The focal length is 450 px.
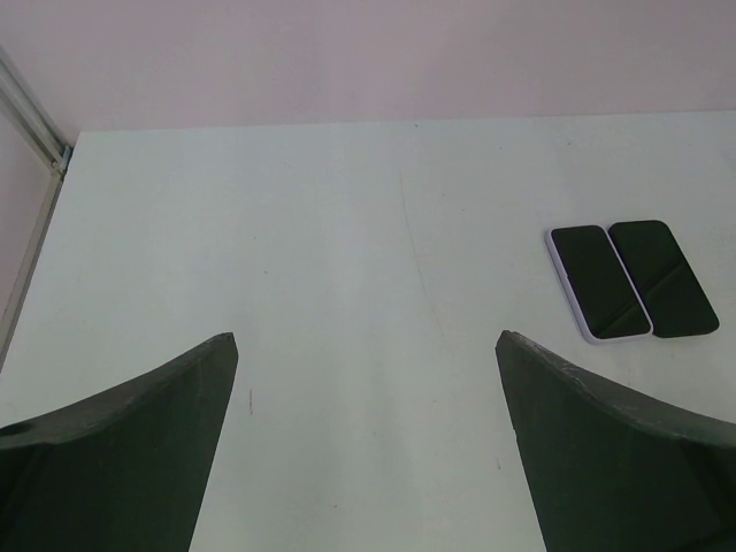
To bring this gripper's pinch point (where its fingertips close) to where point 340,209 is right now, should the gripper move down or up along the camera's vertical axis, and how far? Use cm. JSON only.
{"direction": "up", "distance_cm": 10.4}

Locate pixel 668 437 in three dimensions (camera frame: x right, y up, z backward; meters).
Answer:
(0.042, -0.022, -0.063)

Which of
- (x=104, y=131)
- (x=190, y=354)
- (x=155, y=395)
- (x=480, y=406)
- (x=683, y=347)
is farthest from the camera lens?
(x=104, y=131)

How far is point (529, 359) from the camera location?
0.119 meters

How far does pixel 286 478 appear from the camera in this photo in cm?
40.2

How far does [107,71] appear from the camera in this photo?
0.538 m

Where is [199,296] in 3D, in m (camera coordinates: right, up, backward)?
(-0.189, -0.018, -0.491)

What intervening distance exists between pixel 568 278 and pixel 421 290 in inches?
6.62

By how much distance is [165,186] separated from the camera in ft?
1.862

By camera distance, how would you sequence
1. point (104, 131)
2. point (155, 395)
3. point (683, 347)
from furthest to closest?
1. point (104, 131)
2. point (683, 347)
3. point (155, 395)

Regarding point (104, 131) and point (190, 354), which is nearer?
point (190, 354)

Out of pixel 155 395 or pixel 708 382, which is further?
pixel 708 382

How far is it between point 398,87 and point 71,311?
1.555 feet

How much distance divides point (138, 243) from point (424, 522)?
16.93 inches

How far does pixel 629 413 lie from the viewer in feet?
0.259

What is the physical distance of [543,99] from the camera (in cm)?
63.3

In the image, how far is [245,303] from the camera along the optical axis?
0.489 metres

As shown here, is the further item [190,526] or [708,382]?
[708,382]

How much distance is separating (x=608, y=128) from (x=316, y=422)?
58.3 cm

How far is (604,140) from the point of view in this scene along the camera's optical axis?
0.640 m

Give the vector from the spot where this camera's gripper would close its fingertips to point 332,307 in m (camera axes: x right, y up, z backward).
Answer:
(-0.041, -0.013, -0.341)

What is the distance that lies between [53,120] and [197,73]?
214 millimetres

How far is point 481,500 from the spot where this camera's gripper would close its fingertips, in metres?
0.323

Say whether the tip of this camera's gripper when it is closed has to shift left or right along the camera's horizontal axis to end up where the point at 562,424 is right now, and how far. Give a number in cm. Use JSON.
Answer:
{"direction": "right", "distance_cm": 4.4}

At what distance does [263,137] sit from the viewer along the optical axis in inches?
24.32

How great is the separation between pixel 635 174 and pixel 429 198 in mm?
292

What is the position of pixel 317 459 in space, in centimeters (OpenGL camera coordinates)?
(-5.0, -16.5, -41.1)
